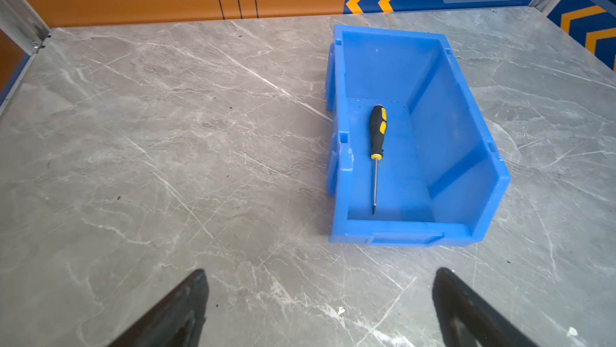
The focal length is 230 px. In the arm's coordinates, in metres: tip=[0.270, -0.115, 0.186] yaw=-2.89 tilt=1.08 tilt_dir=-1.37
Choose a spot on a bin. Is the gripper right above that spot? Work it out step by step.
Bin: at (444, 176)
Where the gripper would land: (303, 307)
Offset right in the image ≈ 0.163 m
Offset up in the image ≈ 0.121 m
Image right, in the arm's axes = (cos(yaw), sin(yaw)) = (cos(-2.89), sin(-2.89)) = (-0.969, -0.249)
Image up, in the arm's axes = (-sin(yaw), cos(yaw)) = (0.249, -0.969)
Move = offset right × image right + offset up × image up = 0.163 × (-0.969, -0.249) + 0.121 × (0.249, -0.969) = (-0.128, -0.158) m
New position = tip + move = (0.270, -0.115) + (-0.128, -0.158) = (0.142, -0.273) m
Length of the move = √((-0.128)² + (-0.158)²) = 0.203 m
Lined up (within 0.02 m)? 0.203 ≥ 0.02, so no
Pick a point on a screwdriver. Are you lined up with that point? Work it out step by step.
Screwdriver: at (377, 117)
Where the gripper would land: (303, 307)
Offset right in the image ≈ 0.098 m
Offset up in the image ≈ 0.218 m
Image right, in the arm's axes = (cos(yaw), sin(yaw)) = (cos(-2.89), sin(-2.89)) = (-0.969, -0.249)
Image up, in the arm's axes = (-sin(yaw), cos(yaw)) = (0.249, -0.969)
Move = offset right × image right + offset up × image up = 0.098 × (-0.969, -0.249) + 0.218 × (0.249, -0.969) = (-0.041, -0.236) m
New position = tip + move = (0.270, -0.115) + (-0.041, -0.236) = (0.229, -0.351) m
Length of the move = √((-0.041)² + (-0.236)²) = 0.240 m
Lined up (within 0.02 m)? 0.240 ≥ 0.02, so no
